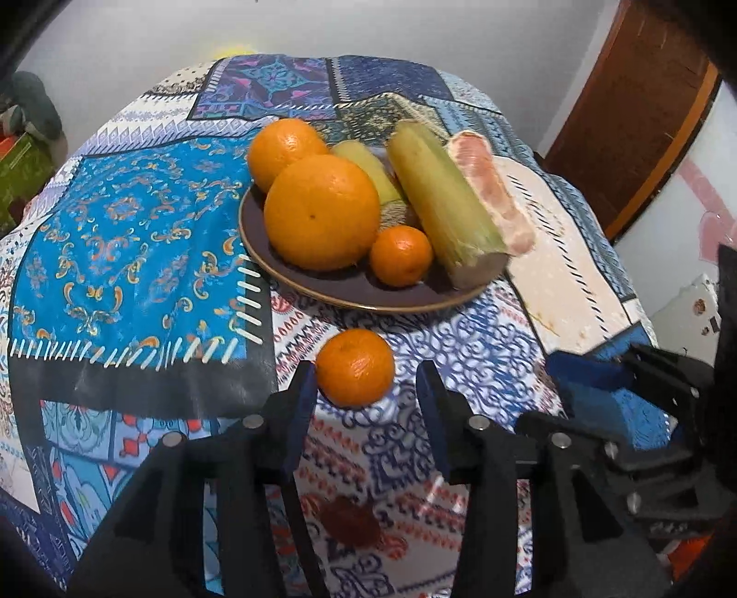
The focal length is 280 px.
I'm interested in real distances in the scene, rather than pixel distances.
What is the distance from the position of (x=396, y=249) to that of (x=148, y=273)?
0.509 feet

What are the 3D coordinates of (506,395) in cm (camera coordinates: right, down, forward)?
(8.0, 5.8, 14.5)

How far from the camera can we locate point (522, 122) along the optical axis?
4.821 ft

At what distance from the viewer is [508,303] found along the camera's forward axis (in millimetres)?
181

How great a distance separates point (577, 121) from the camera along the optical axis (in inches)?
51.01

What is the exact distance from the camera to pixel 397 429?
0.420ft

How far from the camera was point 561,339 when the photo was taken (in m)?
0.178

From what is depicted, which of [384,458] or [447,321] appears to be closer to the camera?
[384,458]

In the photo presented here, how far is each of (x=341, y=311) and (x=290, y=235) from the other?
52mm

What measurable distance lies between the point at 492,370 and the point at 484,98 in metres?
0.525

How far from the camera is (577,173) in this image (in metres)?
1.464

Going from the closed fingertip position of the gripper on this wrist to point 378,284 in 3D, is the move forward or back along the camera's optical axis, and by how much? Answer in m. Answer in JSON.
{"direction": "forward", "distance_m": 0.026}

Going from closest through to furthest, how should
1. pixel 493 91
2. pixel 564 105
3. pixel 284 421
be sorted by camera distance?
pixel 284 421 < pixel 493 91 < pixel 564 105

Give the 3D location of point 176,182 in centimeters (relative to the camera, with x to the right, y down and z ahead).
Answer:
(-16.5, -9.8, 18.7)

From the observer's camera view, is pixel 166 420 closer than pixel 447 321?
Yes

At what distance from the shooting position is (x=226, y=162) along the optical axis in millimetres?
211

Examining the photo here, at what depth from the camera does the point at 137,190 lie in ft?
0.547

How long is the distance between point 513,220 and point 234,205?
0.188 metres

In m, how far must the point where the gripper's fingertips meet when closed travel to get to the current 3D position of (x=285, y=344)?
0.045

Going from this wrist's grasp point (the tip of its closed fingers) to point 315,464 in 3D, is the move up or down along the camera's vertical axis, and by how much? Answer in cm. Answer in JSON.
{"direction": "down", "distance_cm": 4.2}

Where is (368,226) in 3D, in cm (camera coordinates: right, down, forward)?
(-0.1, -3.5, 13.9)

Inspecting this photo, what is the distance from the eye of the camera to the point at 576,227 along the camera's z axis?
0.878 feet

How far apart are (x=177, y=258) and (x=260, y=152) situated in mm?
85

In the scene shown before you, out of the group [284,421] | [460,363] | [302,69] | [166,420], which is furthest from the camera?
[302,69]

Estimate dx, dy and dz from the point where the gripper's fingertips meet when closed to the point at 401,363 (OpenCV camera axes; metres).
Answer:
(0.017, 0.001, 0.017)

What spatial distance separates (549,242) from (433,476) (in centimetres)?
23.7

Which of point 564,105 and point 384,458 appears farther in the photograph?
point 564,105
